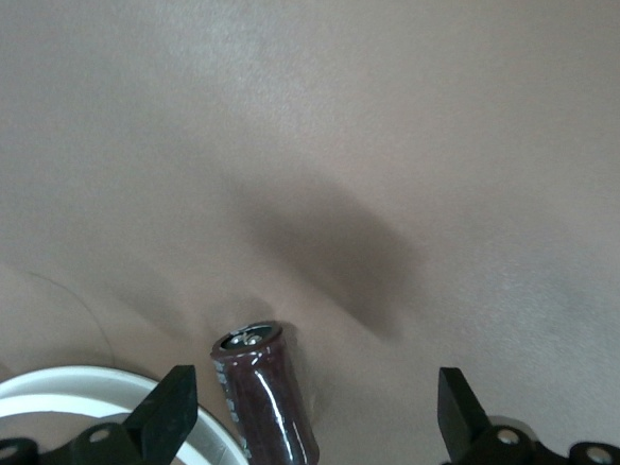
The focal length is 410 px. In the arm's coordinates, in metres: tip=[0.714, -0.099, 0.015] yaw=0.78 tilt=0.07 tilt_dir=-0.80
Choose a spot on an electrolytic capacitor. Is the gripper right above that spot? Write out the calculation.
Electrolytic capacitor: at (256, 375)
Going straight down, the gripper lands at: (320, 365)
Offset right in the image ≈ -0.023 m
Offset up in the image ≈ 0.008 m (measured parallel to the ground, though from here the point appears below the landing spot)
Image right, in the arm's axes = (cos(yaw), sin(yaw)) = (cos(0.78), sin(0.78)) = (0.711, 0.703)
Image up, in the arm's axes = (-sin(yaw), cos(yaw)) = (-0.703, 0.711)
Move = offset right × image right + offset up × image up = -0.023 × (0.711, 0.703) + 0.008 × (-0.703, 0.711) = (-0.022, -0.010) m
New position = tip + move = (0.714, -0.099) + (-0.022, -0.010) = (0.692, -0.109) m
Length of the move = √((-0.022)² + (-0.010)²) = 0.024 m
Lined up (within 0.02 m)? 0.024 ≥ 0.02, so no
